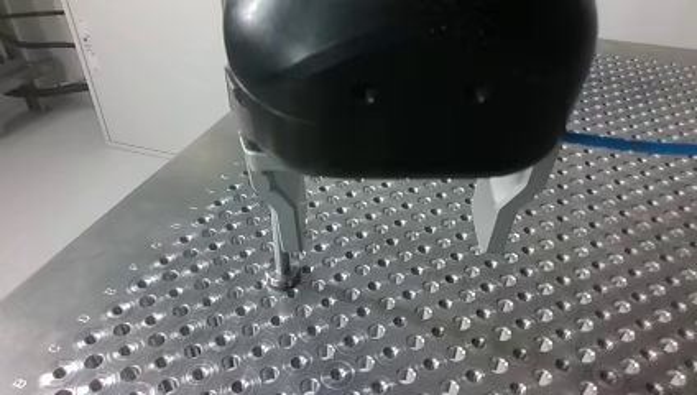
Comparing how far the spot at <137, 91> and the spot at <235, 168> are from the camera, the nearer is the spot at <235, 168>.
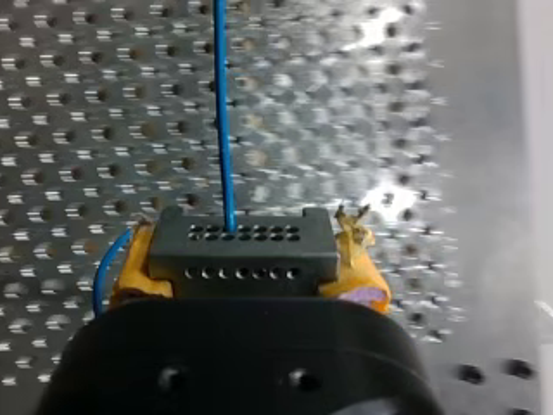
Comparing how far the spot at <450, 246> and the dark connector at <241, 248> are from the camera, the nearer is the dark connector at <241, 248>.
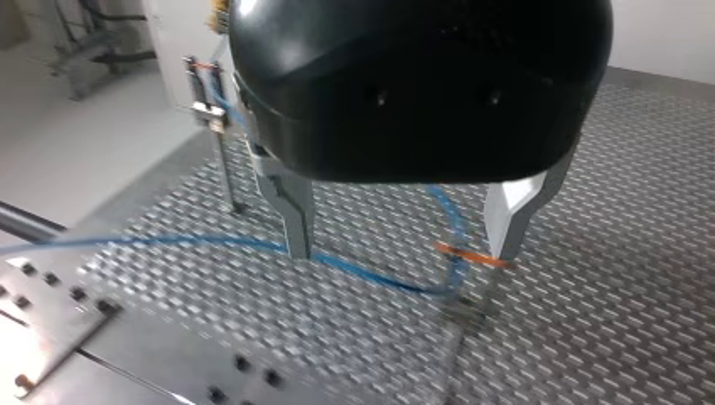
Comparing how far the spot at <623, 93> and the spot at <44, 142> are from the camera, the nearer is the spot at <623, 93>.
